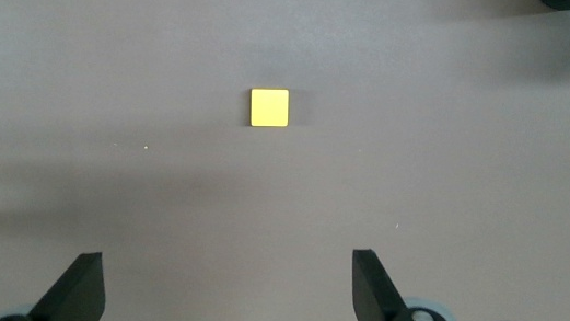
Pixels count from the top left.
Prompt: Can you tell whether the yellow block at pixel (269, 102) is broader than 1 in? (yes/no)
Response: yes

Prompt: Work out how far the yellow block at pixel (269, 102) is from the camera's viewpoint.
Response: approx. 56.5 cm

